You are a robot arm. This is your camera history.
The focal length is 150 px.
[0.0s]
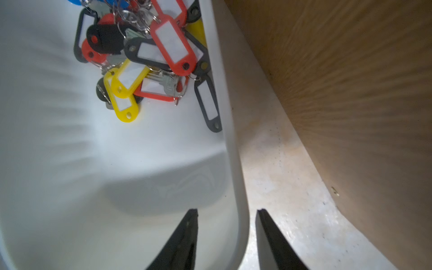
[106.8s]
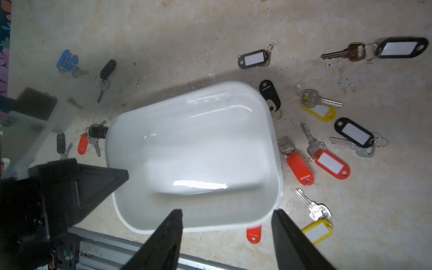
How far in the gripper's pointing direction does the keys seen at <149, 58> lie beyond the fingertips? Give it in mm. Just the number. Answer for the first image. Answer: 72
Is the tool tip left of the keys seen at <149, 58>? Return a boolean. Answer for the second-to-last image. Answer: False
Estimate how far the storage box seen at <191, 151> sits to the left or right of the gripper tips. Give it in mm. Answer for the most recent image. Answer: left by 55
